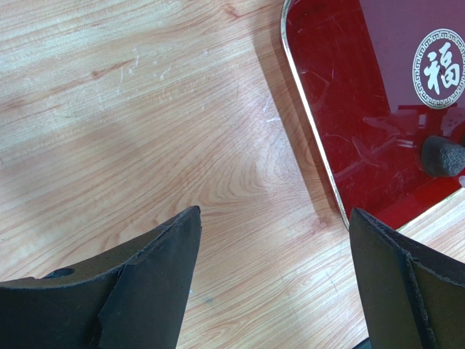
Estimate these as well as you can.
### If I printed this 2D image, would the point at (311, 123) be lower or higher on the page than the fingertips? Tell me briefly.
In the 2D image, the point at (311, 123) appears higher than the fingertips.

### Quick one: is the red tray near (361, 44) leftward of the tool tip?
nope

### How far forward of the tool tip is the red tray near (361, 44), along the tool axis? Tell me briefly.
The gripper's remaining advance to be level with the red tray near (361, 44) is 11.1 centimeters.

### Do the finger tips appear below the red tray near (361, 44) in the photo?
Yep.

